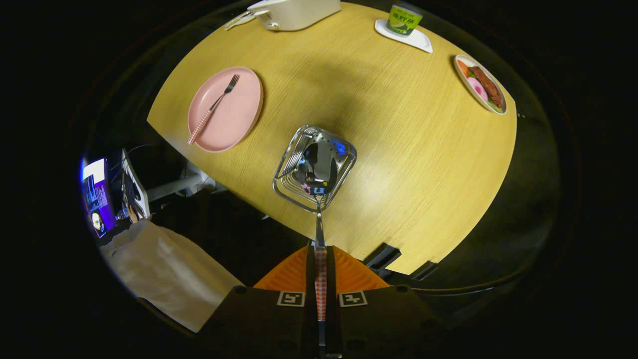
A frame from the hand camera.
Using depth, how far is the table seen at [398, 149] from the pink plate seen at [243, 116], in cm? 29.6 cm.
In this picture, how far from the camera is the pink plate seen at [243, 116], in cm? 26.1 cm.
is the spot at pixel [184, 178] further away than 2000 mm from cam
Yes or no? No.
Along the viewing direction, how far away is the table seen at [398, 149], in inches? 10.2 in.
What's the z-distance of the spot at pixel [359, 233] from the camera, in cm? 30.3 cm.
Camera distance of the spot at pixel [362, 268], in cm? 9.9 cm.
